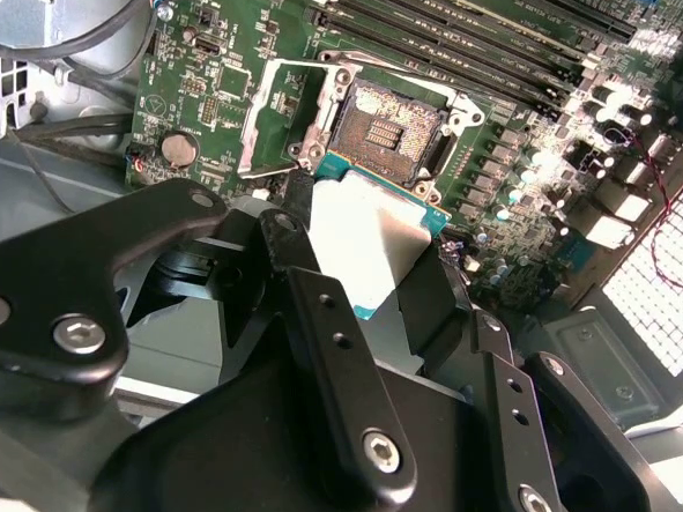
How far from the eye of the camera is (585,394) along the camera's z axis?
10.5 cm

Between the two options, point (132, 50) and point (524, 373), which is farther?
point (132, 50)

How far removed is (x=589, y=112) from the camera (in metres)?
0.269

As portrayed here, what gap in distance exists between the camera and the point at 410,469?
0.063 m

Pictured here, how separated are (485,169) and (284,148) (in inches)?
4.88

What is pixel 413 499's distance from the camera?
0.066 metres

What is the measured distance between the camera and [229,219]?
112 millimetres

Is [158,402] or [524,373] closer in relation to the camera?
[524,373]

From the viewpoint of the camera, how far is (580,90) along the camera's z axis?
10.27 inches

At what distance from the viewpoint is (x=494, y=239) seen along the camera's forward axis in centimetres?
31.6

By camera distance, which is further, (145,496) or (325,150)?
(325,150)

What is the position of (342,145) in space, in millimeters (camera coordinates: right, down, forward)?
(1, -67, 274)

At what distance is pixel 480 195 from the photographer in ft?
0.958

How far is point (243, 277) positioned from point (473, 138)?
21.0 centimetres

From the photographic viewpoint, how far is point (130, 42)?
0.844 feet

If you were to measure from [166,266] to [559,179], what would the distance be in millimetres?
267

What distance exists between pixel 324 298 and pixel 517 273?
274 mm

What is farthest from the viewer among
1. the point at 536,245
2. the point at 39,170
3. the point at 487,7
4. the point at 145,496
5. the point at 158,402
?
the point at 536,245

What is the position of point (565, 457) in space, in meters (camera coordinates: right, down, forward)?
(0.048, 0.043, 0.098)

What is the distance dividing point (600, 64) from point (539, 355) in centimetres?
21.5

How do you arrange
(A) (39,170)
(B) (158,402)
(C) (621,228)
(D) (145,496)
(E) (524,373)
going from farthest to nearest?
1. (C) (621,228)
2. (A) (39,170)
3. (B) (158,402)
4. (E) (524,373)
5. (D) (145,496)

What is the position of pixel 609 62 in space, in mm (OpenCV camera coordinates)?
(149, -107, 254)

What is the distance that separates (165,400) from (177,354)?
0.117m
